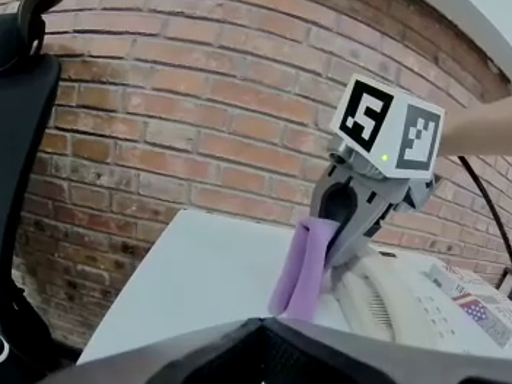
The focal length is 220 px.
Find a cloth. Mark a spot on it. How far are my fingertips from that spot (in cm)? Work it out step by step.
Where the fingertips would meet: pixel (273, 313), depth ≈ 11.0 cm
Cloth: pixel (301, 267), depth ≈ 23.3 cm
Ahead = object depth - fingertip depth = 23.3 - 11.0 = 12.3 cm
Right of the fingertips ≈ 3.9 cm
Down from the fingertips ≈ 0.8 cm
Total distance = sqrt(ahead^2 + right^2 + down^2) = sqrt(12.3^2 + 3.9^2 + 0.8^2) = 12.9 cm
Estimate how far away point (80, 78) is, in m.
0.377
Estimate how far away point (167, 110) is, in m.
0.430
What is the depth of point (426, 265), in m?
0.526
